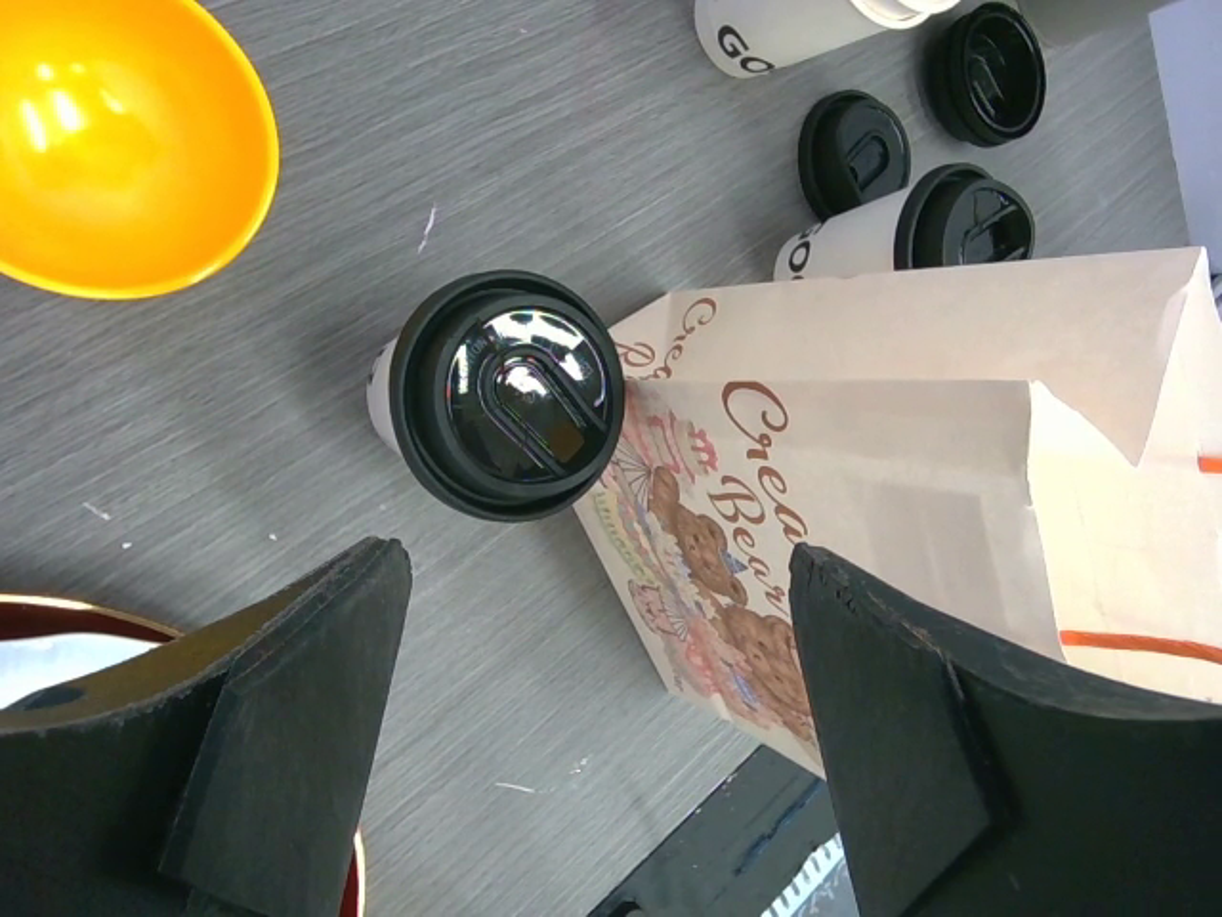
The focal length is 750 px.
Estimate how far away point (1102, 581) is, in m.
0.177
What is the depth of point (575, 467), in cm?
26.9
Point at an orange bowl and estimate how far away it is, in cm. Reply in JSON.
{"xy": [138, 123], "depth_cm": 27.7}
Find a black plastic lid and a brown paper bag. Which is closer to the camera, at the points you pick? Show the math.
Black plastic lid: at (506, 377), depth ≈ 25.4 cm
Brown paper bag: at (995, 434), depth ≈ 16.4 cm
Comparison: 16.4 < 25.4
Answer: brown paper bag
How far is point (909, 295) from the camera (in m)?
0.253
